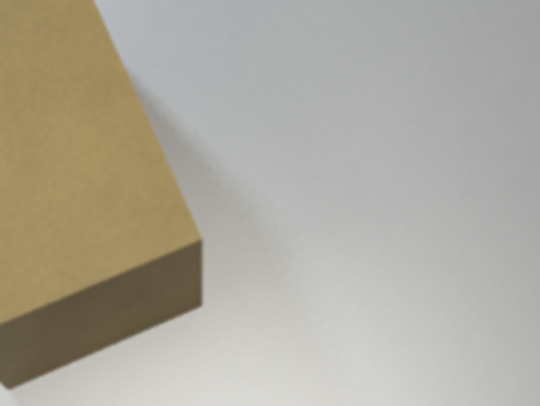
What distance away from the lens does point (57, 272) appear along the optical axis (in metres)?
0.16

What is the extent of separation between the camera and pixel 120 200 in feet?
0.54

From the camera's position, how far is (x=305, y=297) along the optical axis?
20.8 centimetres

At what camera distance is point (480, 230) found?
0.21 meters

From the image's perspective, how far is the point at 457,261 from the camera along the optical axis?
212mm

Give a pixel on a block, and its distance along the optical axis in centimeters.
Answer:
(13, 135), 16.7 centimeters

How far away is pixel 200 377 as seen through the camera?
0.20 metres
